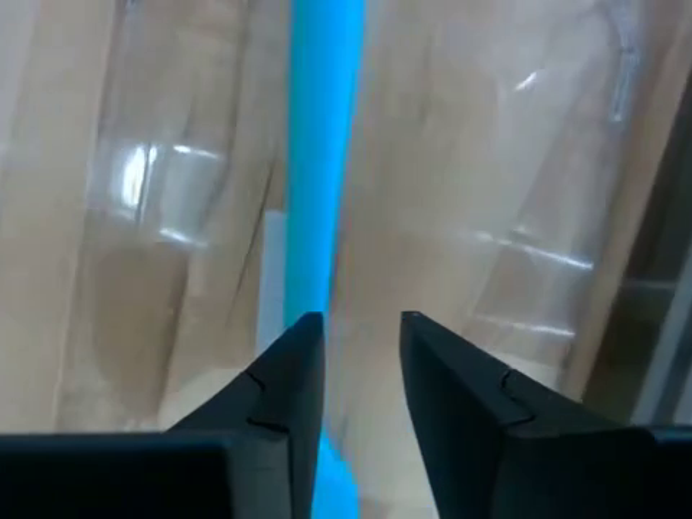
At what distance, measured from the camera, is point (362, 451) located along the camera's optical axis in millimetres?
143

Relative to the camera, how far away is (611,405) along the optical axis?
153mm

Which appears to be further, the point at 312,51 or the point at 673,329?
the point at 673,329

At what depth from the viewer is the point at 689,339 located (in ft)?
0.486

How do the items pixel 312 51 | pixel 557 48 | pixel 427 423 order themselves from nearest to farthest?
pixel 427 423
pixel 312 51
pixel 557 48

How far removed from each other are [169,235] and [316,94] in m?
0.056

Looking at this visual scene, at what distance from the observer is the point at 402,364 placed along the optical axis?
0.104 metres

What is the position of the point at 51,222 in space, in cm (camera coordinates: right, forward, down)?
(-8.0, 12.3, -1.0)

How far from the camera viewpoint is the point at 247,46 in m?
0.127

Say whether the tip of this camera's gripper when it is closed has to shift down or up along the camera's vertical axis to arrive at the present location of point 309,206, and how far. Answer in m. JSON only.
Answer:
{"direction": "up", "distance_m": 0.032}

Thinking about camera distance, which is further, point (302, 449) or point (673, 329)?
point (673, 329)

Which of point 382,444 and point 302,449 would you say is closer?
point 302,449

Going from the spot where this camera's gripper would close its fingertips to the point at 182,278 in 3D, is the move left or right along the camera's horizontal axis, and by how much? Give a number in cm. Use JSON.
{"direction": "left", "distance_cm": 5.2}

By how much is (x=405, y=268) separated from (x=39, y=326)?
0.105 m

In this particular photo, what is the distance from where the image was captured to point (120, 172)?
12.5cm

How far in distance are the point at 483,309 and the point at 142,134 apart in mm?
112

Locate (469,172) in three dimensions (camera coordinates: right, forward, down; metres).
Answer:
(0.037, 0.142, -0.026)

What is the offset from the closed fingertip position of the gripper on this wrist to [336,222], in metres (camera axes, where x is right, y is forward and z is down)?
(-0.009, 0.025, -0.029)

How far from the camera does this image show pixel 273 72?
0.423ft

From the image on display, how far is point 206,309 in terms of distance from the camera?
133 mm

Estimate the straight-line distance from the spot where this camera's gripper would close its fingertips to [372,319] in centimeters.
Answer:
3.0

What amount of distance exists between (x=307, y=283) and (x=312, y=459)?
0.171 feet

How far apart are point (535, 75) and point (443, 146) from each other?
1.41 inches

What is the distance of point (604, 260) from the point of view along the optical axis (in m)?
0.153

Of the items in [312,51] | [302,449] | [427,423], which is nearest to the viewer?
[302,449]

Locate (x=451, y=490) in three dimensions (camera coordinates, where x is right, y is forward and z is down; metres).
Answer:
(0.018, 0.079, 0.039)

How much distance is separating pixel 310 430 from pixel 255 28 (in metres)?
0.106
